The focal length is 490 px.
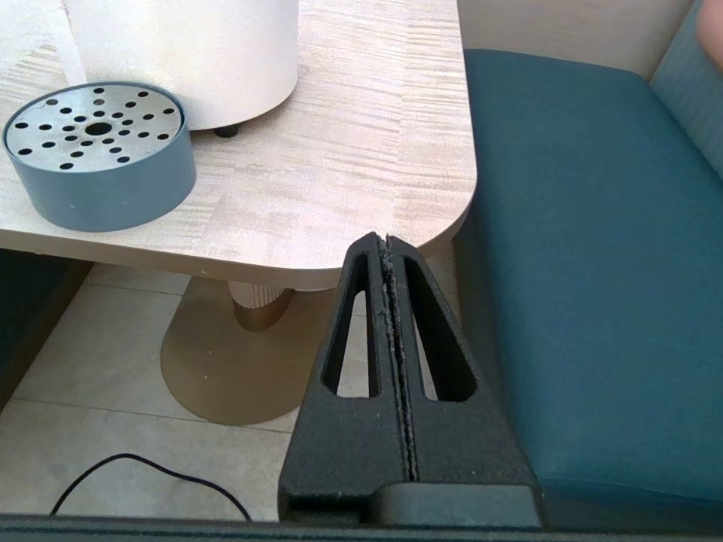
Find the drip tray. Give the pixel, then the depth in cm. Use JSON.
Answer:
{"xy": [97, 153], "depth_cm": 31.1}

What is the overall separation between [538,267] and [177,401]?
0.749 metres

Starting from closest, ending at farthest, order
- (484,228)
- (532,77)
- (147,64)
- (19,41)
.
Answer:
1. (147,64)
2. (19,41)
3. (484,228)
4. (532,77)

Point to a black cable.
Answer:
(126,455)

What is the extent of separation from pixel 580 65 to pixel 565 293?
2.533 ft

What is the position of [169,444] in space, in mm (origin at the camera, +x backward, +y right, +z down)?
(-922, -376, 338)

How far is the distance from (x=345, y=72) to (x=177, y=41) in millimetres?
198

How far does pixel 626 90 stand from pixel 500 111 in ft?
1.055

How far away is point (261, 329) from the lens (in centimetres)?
115.2

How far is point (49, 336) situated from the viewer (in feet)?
3.429

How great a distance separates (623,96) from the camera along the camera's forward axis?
1.098 m

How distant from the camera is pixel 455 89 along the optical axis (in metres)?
0.474

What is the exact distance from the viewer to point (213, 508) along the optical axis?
2.814 feet

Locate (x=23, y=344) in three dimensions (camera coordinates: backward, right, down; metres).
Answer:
(-0.932, -0.678, 0.147)

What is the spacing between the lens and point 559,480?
0.537 metres

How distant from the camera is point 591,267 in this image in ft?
2.369

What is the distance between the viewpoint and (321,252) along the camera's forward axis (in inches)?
12.79

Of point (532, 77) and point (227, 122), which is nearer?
point (227, 122)

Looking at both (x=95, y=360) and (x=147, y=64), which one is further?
(x=95, y=360)
